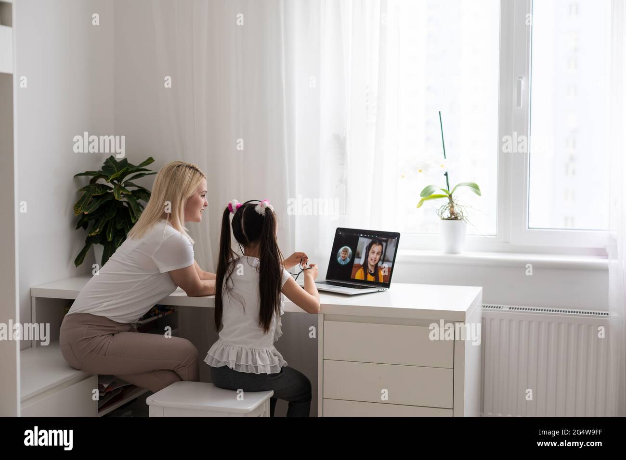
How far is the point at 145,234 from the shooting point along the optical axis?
2.09 meters

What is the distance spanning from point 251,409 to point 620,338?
1.42 m

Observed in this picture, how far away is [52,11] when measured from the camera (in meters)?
2.48

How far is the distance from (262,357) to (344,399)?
0.31 metres

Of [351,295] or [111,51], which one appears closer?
[351,295]

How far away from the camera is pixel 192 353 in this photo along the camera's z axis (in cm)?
214

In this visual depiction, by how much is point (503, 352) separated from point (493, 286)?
0.27 m

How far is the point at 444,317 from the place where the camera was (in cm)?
189

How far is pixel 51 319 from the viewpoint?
2.47 metres

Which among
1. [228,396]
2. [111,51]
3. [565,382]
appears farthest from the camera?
[111,51]

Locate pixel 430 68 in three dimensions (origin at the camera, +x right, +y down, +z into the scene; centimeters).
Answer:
(52, -71, 264)

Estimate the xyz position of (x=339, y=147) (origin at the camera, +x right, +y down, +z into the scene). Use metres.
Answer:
(0.11, -0.34, 2.49)

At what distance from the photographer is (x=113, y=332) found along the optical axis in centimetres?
213

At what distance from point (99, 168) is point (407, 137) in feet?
4.68

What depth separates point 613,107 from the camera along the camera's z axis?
2236 millimetres

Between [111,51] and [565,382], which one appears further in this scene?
[111,51]

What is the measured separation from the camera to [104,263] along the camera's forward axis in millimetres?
2545

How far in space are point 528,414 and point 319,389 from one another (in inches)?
37.4

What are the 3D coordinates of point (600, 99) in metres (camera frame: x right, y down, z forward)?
(1.18, -0.53, 2.46)

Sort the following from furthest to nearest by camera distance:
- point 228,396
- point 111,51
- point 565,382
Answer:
point 111,51 → point 565,382 → point 228,396

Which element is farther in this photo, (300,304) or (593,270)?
(593,270)

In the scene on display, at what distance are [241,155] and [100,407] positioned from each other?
1.16 metres

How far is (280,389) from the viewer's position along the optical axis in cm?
202
